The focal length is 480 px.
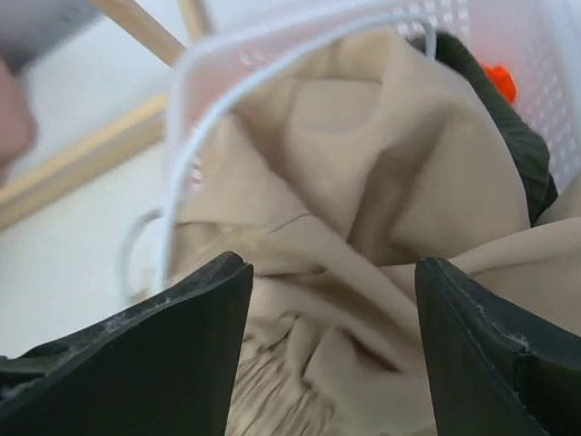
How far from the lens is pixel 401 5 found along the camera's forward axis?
0.967 ft

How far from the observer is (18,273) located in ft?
1.628

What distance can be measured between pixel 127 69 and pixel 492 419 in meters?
0.503

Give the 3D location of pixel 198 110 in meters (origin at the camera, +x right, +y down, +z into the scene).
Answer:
(-0.065, -0.077, 0.350)

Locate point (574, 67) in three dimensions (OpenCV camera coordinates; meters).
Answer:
(0.157, -0.083, 0.248)

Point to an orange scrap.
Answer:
[501,79]

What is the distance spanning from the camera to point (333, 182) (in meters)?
0.218

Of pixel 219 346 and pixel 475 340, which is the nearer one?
pixel 475 340

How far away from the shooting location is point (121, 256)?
0.451 m

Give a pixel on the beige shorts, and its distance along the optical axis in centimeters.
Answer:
(394, 162), 21.7 centimeters

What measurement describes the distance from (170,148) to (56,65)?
11.35 inches

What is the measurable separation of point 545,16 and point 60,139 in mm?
459

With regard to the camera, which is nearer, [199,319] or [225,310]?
[199,319]

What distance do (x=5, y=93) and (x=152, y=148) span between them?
183 millimetres

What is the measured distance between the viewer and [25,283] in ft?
1.611

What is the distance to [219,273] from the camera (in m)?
0.125

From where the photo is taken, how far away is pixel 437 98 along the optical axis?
0.663ft

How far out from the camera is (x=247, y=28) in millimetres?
331

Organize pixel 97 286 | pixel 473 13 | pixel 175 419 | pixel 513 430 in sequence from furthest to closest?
pixel 97 286
pixel 473 13
pixel 175 419
pixel 513 430
